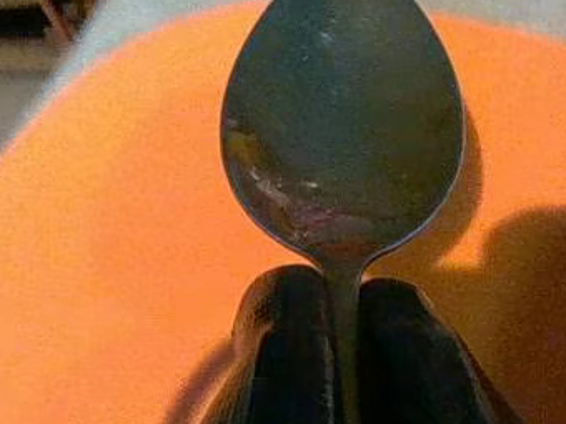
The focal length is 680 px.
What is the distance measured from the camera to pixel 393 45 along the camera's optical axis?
0.12 meters

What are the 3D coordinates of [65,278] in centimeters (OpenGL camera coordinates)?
(-4.9, -1.5, -15.0)

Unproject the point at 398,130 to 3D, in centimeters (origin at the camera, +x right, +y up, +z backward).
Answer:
(1.9, 1.4, -11.5)

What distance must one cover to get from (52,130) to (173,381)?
79mm

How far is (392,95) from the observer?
11.7 centimetres

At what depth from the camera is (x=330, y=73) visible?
11.9cm

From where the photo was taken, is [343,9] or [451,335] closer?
[451,335]

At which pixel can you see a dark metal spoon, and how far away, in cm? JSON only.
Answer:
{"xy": [345, 105], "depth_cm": 11.7}

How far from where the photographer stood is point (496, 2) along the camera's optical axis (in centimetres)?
20.1

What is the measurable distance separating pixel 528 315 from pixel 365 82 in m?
0.05

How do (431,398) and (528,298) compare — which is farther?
(528,298)

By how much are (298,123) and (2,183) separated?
0.294ft

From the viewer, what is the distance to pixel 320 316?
81mm

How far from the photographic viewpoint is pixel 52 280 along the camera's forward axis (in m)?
0.15

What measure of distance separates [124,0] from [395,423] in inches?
9.30

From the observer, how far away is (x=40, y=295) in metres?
0.15

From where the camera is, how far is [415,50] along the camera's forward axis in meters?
0.12
